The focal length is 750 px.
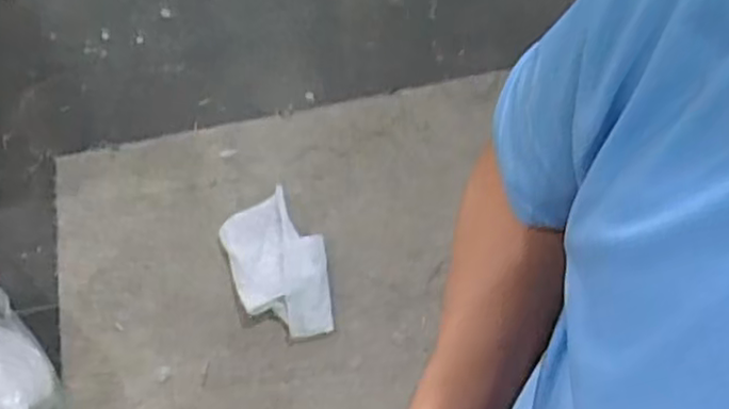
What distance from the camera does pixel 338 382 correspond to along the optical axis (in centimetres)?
139.3

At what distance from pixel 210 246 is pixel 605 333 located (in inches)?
51.20

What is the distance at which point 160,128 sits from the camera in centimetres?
159.3

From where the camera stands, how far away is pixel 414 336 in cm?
142.4

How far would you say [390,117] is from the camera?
1.62m

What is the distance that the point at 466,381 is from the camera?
17.34 inches

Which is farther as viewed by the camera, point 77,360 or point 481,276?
point 77,360

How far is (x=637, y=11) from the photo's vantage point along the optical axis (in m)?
0.28

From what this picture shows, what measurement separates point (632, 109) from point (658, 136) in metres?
0.02

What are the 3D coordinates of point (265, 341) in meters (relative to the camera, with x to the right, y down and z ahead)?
(-0.184, 0.256, 1.402)

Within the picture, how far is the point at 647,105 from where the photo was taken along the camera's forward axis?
27.7 centimetres

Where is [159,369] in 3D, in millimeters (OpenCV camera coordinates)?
(-378, 303, 1383)

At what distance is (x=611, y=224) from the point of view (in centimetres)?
30.2

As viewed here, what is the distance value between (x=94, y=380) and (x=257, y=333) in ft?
1.00

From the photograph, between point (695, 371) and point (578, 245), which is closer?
point (695, 371)

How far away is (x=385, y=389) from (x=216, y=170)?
1.884ft

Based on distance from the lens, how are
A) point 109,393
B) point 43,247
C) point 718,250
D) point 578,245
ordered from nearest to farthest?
point 718,250 → point 578,245 → point 109,393 → point 43,247

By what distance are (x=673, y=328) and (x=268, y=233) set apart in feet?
4.12

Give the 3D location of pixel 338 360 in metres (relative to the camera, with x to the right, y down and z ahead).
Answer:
(-0.049, 0.293, 1.408)

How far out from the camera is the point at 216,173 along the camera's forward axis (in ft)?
5.18

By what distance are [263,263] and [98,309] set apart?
33.0cm

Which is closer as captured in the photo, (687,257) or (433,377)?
(687,257)

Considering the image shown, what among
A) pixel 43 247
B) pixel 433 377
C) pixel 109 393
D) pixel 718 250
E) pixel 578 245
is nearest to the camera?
pixel 718 250
